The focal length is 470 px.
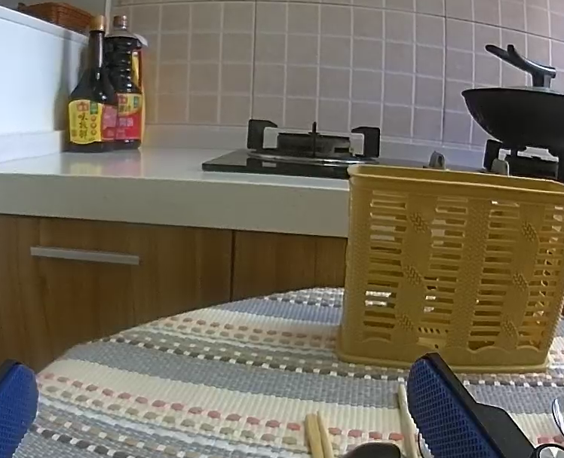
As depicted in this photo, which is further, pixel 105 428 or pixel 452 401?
pixel 105 428

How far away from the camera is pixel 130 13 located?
0.99 m

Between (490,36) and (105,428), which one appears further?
(490,36)

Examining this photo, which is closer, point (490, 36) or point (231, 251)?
point (231, 251)

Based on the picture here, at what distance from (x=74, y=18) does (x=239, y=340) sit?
2.716ft

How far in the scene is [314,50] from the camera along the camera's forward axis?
100.8 cm

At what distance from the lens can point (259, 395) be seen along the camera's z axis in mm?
304

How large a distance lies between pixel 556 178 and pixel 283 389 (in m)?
0.65

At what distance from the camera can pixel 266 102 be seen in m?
1.04

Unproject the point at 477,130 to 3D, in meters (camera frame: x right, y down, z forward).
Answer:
(0.476, -0.234, 1.032)

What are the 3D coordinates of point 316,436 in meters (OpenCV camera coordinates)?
(0.023, 0.124, 0.258)

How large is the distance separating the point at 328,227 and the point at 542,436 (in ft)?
0.97

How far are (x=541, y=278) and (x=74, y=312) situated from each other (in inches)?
20.06

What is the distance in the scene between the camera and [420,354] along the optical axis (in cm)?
33.7

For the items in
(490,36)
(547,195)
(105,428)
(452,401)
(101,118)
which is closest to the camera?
(452,401)

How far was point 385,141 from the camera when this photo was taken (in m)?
1.05

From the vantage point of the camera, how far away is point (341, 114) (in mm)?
1037

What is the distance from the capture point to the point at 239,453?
24.5 cm

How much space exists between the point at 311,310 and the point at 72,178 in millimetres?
297

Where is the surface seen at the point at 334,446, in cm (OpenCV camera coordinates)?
(3.4, 12.9, 25.4)

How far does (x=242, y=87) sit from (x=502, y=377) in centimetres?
87.4

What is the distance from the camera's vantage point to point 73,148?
81.6 cm

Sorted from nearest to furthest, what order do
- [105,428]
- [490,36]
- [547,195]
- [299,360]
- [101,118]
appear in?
1. [105,428]
2. [547,195]
3. [299,360]
4. [101,118]
5. [490,36]
